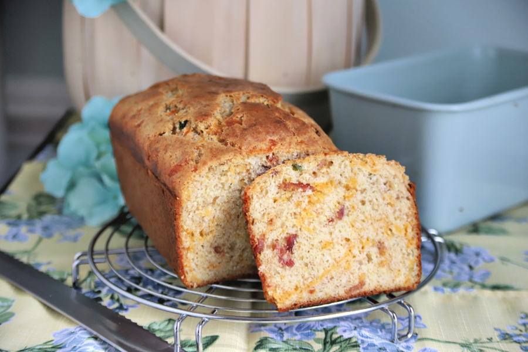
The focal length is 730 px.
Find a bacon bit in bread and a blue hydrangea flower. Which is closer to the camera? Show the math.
Bacon bit in bread: at (296, 186), depth ≈ 43.5 cm
Blue hydrangea flower: at (86, 166), depth ≈ 60.2 cm
Depths: 43.5 < 60.2
Closer: bacon bit in bread
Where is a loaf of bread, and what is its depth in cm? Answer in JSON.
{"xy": [203, 166], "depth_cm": 43.9}
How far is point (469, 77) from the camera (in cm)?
68.5
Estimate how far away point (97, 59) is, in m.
0.632
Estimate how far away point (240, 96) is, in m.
0.492
